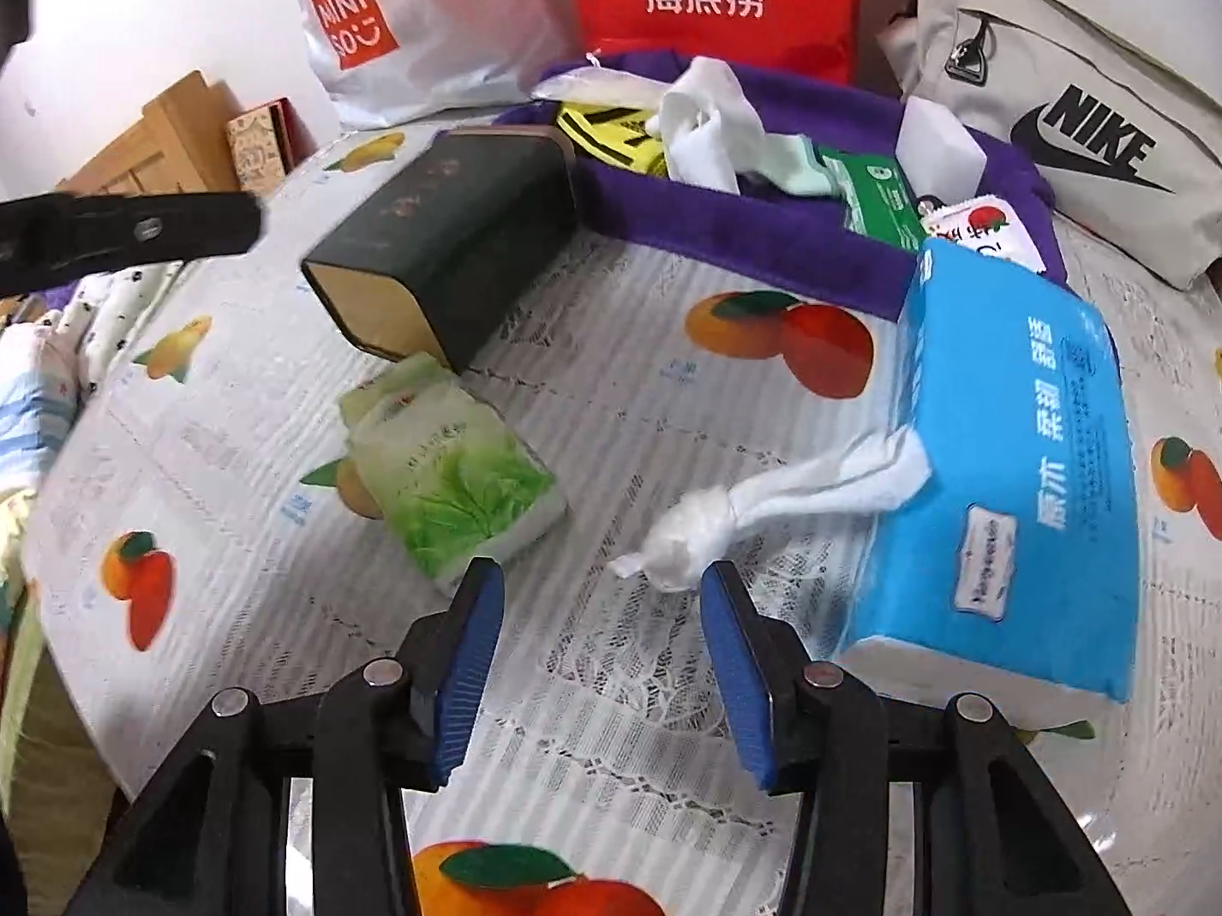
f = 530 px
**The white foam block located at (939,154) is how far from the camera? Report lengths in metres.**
0.221 metres

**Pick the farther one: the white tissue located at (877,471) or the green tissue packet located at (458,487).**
The green tissue packet

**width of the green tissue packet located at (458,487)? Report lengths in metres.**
0.053 metres

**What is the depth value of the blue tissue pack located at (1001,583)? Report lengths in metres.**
0.093 metres

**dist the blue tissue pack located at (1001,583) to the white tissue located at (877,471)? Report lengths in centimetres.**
4.3 centimetres

